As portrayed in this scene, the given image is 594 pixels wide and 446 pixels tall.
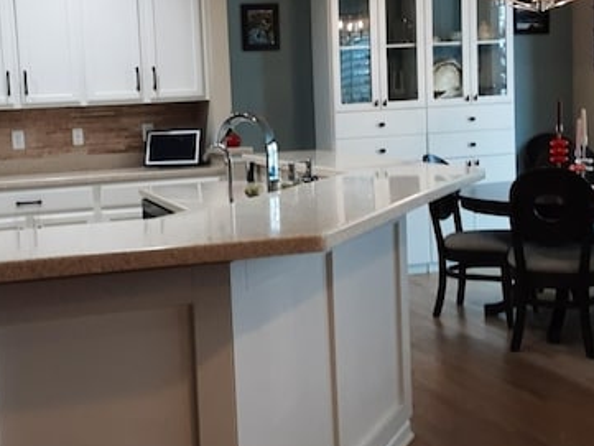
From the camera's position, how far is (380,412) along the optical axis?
2798 mm

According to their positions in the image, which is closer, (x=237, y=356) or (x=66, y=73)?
(x=237, y=356)

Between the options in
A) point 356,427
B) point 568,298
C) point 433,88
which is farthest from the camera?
point 433,88

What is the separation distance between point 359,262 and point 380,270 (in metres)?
0.21

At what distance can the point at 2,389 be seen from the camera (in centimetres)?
168

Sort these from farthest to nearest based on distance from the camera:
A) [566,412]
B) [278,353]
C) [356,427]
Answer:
[566,412]
[356,427]
[278,353]

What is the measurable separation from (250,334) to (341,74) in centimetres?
367

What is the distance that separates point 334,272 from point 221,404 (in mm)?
669

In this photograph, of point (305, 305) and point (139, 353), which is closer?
point (139, 353)

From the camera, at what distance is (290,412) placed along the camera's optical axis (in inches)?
85.1

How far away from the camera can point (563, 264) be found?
3.93m

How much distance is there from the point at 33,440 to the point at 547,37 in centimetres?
546

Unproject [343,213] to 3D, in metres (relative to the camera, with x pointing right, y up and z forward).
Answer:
(0.11, 0.03, 2.02)

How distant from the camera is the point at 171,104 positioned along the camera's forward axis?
531 cm

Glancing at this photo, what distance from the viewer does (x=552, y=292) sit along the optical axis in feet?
16.8

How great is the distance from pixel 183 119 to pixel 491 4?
2321 millimetres

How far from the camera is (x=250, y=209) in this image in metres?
2.11

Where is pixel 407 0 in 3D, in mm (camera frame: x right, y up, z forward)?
(748, 1516, 5503)

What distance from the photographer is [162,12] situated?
4910 millimetres

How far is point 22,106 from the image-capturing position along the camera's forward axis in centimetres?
469

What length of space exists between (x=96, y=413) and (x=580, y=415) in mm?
2156

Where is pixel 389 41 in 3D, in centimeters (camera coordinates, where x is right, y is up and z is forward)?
(62, 123, 549)

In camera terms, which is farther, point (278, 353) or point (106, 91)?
point (106, 91)
